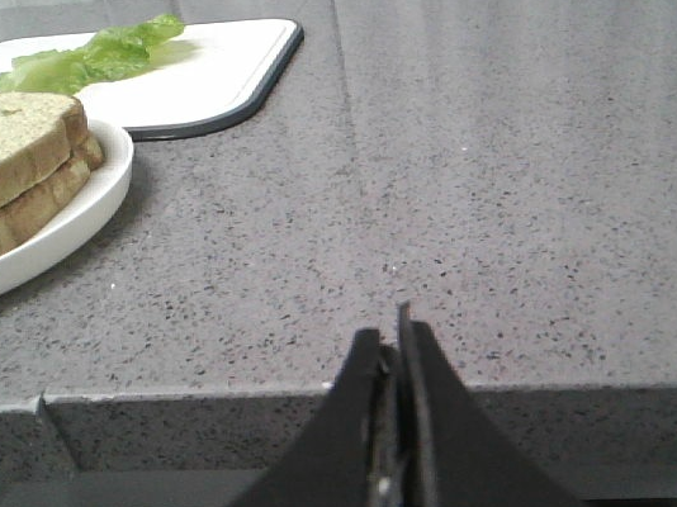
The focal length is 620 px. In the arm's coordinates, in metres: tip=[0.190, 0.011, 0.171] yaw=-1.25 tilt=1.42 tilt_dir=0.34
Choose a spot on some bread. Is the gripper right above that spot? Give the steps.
Bread: at (25, 145)
Spot straight below the gripper: below the image
Offset right in the image: about -0.170 m
Offset up in the image: about 0.178 m
Image right, in the arm's axes = (cos(yaw), sin(yaw)) = (cos(-1.25), sin(-1.25)) = (0.315, -0.949)
Image up, in the arm's axes = (-sin(yaw), cos(yaw)) = (0.949, 0.315)
Move = offset right * image right + offset up * image up = -0.170 * (0.315, -0.949) + 0.178 * (0.949, 0.315) = (0.115, 0.217) m
Goal = tip + move = (0.190, 0.011) + (0.115, 0.217) = (0.305, 0.228) m
Distance to move = sqrt(0.115^2 + 0.217^2) = 0.246 m
Lined up (within 0.02 m)? 0.246 >= 0.02, so no
